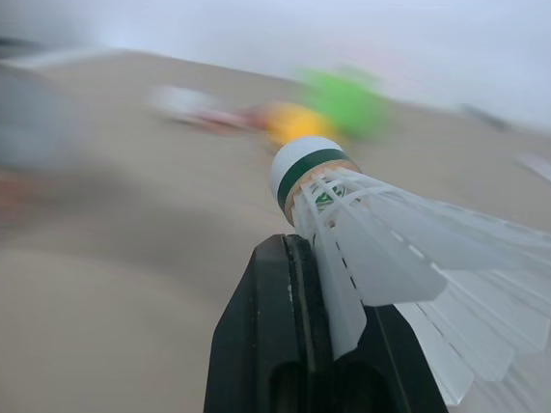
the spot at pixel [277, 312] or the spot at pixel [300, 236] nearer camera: spot at pixel [277, 312]
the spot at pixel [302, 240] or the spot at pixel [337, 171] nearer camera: spot at pixel [302, 240]
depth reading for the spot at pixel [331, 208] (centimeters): 9
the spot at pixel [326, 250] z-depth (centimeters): 8
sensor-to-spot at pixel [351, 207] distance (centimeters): 9
